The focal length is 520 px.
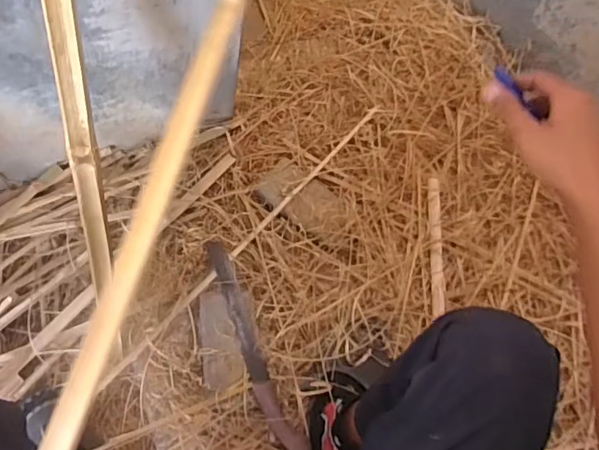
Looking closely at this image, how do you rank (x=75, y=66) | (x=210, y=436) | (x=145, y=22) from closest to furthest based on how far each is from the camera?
1. (x=75, y=66)
2. (x=145, y=22)
3. (x=210, y=436)

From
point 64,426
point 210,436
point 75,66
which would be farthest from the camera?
point 210,436

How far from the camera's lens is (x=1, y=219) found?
0.922 metres

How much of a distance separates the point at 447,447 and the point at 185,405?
49.2 cm

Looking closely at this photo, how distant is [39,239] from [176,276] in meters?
0.287

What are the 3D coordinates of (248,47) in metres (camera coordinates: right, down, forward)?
(-0.136, -0.455, 1.292)

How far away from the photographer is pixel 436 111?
1192mm

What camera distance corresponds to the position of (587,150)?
0.473 metres

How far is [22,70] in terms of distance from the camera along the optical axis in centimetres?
74.5

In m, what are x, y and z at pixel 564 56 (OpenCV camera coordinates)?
(0.545, -0.358, 1.186)

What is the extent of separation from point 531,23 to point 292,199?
0.667 metres

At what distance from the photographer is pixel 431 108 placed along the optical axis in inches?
46.92

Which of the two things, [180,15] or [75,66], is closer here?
[75,66]

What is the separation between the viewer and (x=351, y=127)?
3.798 ft

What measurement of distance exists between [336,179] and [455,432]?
2.175 feet

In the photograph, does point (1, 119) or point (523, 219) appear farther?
point (523, 219)

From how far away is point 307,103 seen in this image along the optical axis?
1162 mm

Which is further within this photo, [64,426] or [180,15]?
[180,15]

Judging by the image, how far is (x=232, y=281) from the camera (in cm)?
98.3

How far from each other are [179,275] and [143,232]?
0.580m

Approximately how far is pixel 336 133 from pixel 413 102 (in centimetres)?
19.6

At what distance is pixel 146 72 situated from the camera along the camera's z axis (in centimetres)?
87.7

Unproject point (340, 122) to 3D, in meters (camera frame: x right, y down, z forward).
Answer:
(0.082, -0.228, 1.160)
